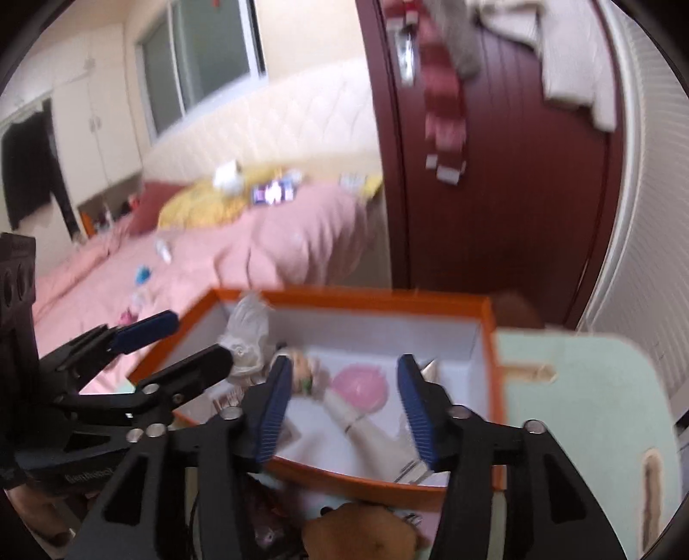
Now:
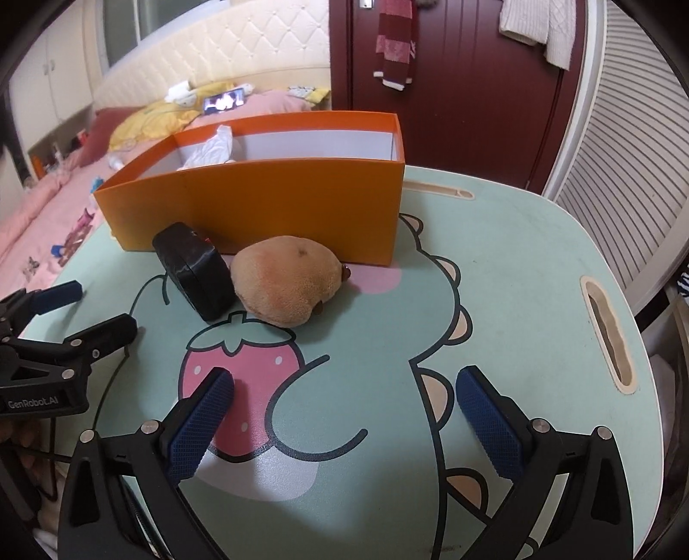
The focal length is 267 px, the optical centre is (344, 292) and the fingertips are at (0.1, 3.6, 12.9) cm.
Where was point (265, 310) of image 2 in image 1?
out of view
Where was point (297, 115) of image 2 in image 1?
[362, 297]
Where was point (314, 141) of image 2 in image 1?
[384, 328]
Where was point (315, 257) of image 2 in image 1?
[393, 549]
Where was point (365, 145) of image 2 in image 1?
[444, 338]
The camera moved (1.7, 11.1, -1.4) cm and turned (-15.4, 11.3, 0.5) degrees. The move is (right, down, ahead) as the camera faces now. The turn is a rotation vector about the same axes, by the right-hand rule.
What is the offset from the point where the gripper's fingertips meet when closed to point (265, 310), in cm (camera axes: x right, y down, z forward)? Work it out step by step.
Match in image 1: out of view, so can't triangulate
Estimated depth ≈ 11.4 cm
Right of the camera = (x − centre x) × depth / focal length = (265 − 344) × 11.4 / 267 = -3.4 cm
Down from the camera = (y − centre y) × depth / focal length = (310 − 292) × 11.4 / 267 = 0.8 cm
From the fingertips = (right, down, depth) − fingertips = (-3.4, 0.8, 11.4) − (0.1, 3.6, 12.9) = (-3.5, -2.8, -1.5) cm
Would the fingertips close on that exact spot? no
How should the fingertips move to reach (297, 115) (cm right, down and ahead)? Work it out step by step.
Match in image 1: (362, 297)
Lens distortion: too large to triangulate
Estimated depth ≈ 19.9 cm
Right of the camera ≈ -4.2 cm
Down from the camera ≈ -16.0 cm
From the fingertips = (right, down, depth) − fingertips = (-4.2, -16.0, 19.9) − (0.1, 3.6, 12.9) = (-4.3, -19.6, 7.0) cm
Would the fingertips close on that exact spot? no
